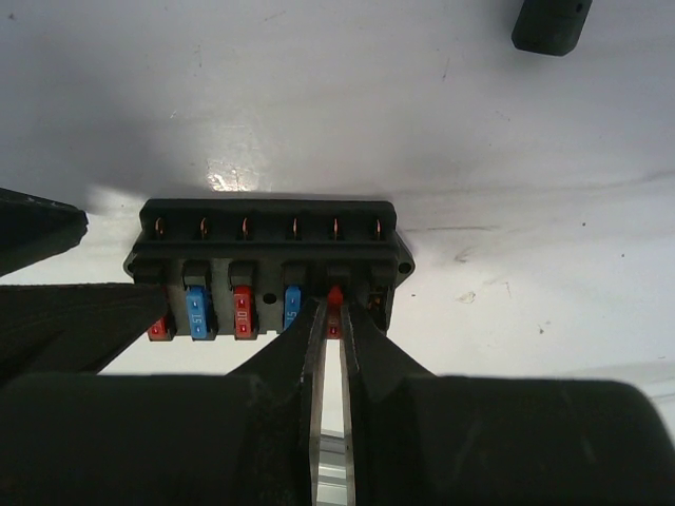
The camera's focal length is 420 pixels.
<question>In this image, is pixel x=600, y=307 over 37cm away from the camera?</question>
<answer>no</answer>
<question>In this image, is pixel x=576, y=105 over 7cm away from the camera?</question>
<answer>yes</answer>
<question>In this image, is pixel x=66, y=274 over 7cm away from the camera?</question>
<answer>yes</answer>
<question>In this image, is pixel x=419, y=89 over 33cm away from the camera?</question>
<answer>no</answer>
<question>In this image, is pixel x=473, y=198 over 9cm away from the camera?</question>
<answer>yes</answer>
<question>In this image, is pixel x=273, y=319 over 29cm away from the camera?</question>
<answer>no</answer>
